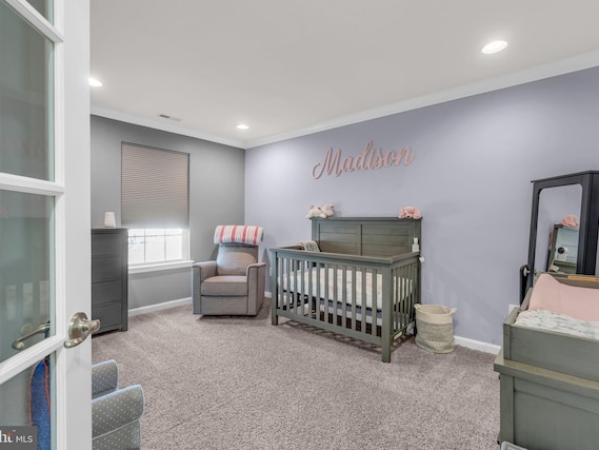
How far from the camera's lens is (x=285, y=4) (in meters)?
1.71

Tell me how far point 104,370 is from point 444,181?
2.96m

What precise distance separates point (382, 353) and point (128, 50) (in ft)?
9.93

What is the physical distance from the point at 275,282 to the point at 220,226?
1.47 m

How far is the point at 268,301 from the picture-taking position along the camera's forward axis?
427 cm

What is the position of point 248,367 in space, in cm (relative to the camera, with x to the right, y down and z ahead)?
(-40, 112, 236)

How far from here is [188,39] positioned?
6.68 ft

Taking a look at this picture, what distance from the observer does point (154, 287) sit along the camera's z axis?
3.80 metres

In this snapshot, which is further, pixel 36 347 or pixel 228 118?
pixel 228 118

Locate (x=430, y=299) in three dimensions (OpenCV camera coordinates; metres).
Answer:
(1.31, 0.75, 2.99)

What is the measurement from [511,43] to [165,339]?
146 inches

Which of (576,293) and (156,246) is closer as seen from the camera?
(576,293)

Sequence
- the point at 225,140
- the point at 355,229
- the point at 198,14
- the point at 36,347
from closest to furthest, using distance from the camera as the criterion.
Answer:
the point at 36,347 < the point at 198,14 < the point at 355,229 < the point at 225,140

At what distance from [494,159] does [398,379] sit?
201 cm

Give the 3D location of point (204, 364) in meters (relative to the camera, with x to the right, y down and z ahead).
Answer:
(-0.76, 1.12, 2.40)

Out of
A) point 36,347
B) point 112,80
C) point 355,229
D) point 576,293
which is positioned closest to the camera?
point 36,347

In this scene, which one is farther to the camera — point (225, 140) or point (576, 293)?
point (225, 140)

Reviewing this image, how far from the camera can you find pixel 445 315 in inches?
103

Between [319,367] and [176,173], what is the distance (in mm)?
3021

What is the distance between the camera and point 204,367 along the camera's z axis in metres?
2.36

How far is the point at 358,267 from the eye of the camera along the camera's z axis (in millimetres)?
2671

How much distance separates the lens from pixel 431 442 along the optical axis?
1573 millimetres

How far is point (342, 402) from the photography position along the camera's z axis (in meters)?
1.91
